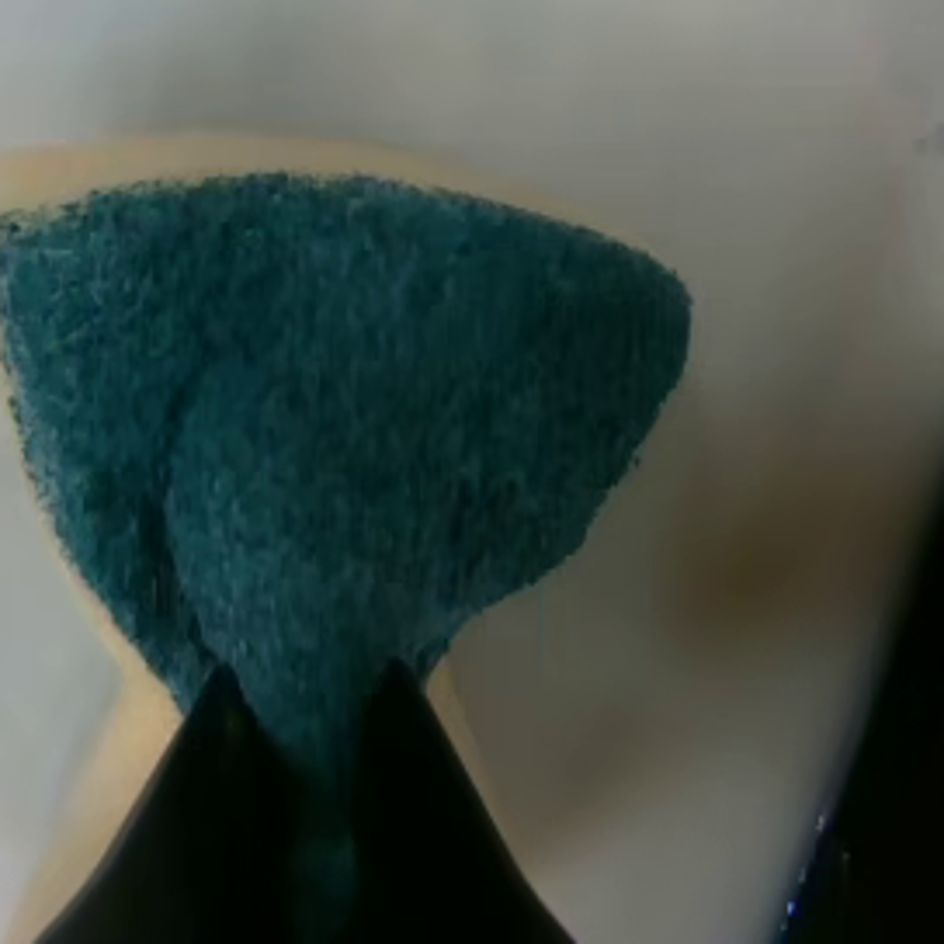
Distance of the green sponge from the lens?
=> It's roughly 0.098 m from the lens.
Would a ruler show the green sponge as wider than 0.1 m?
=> no
